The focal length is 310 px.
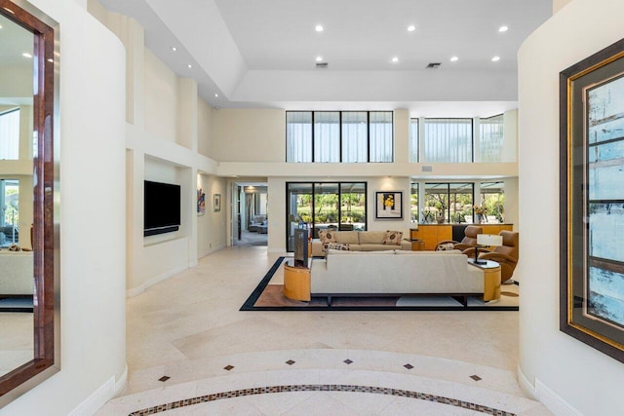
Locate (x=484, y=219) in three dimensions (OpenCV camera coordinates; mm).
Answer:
(6239, 424, 11086)

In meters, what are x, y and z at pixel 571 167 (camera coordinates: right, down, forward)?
(1.76, -0.28, 2.08)

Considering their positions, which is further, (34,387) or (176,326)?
(176,326)

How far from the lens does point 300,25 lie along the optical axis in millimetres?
6816

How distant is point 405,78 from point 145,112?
732 cm

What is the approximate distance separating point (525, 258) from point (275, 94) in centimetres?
857

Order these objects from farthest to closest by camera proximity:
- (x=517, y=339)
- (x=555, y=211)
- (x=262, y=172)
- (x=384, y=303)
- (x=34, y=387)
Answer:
(x=262, y=172) > (x=384, y=303) > (x=517, y=339) > (x=555, y=211) > (x=34, y=387)

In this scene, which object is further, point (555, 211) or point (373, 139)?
point (373, 139)

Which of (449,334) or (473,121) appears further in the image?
(473,121)

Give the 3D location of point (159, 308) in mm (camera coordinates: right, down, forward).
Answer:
(-2353, 1548, 4715)

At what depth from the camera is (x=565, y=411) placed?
2.15m

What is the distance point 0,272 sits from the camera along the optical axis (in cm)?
178

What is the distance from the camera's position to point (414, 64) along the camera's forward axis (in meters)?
8.84

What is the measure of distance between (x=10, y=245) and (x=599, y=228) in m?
3.57

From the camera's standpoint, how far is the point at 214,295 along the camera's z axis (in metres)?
5.34

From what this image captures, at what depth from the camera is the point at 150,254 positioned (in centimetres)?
599

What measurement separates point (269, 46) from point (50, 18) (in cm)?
657

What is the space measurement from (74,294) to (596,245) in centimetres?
344

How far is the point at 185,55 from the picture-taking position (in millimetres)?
6527

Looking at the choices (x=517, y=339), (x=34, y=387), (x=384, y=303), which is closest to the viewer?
(x=34, y=387)

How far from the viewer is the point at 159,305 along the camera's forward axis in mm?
4852

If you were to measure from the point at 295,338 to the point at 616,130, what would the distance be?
3.35 meters

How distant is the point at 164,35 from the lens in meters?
5.78
